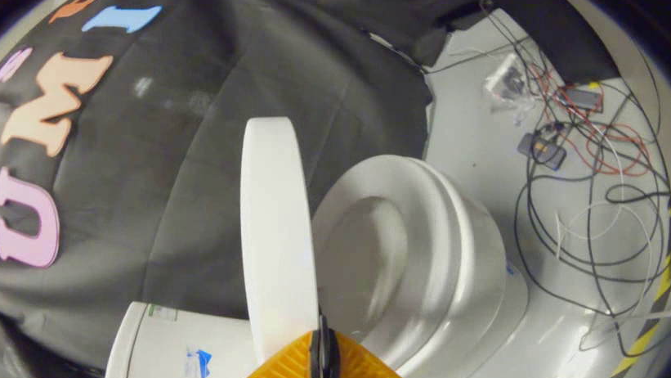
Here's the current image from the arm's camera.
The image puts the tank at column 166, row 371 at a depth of 25 cm.
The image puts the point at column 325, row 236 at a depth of 38 cm.
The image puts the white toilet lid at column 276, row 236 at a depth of 14 cm.
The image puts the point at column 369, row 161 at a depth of 34 cm.
